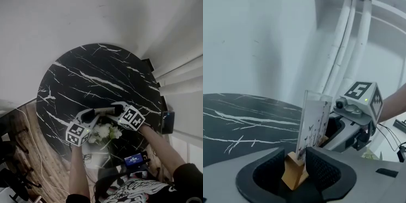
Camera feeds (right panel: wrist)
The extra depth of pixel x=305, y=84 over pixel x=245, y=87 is 51.6 centimetres.
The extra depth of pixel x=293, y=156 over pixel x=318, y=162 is 2.1 centimetres.
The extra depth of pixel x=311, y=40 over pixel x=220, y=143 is 71.1 centimetres.
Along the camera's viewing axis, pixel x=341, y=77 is 62.8 centimetres out.
